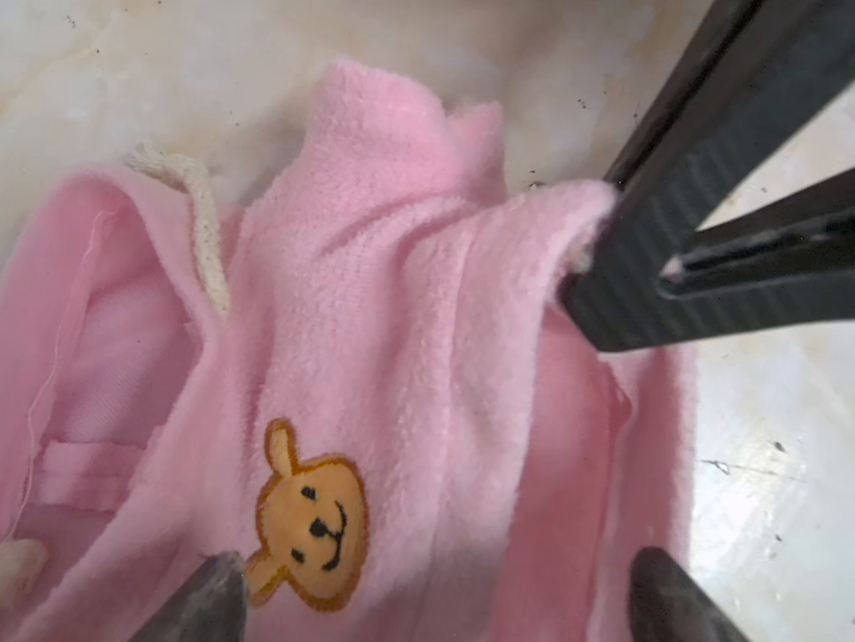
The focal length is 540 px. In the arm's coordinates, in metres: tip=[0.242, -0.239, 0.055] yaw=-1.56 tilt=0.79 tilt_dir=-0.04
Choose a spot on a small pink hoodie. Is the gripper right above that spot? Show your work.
Small pink hoodie: pixel (403, 339)
Going straight down, the gripper lands at: (425, 580)
Gap right in the image ≈ -0.005 m
Gap up in the image ≈ 0.041 m
Image right, in the arm's axes = (cos(yaw), sin(yaw)) = (cos(-1.56), sin(-1.56)) = (0.011, -1.000)
Image up, in the arm's axes = (-sin(yaw), cos(yaw)) = (1.000, 0.011)
Move = gap right · image right + gap up · image up = -0.005 · (0.011, -1.000) + 0.041 · (1.000, 0.011) = (0.041, 0.005) m
Goal = tip + move = (0.242, -0.239) + (0.041, 0.005) = (0.283, -0.234) m
Length of the move = √(0.041² + 0.005²) = 0.041 m
Lined up (within 0.02 m)? 0.041 ≥ 0.02, so no
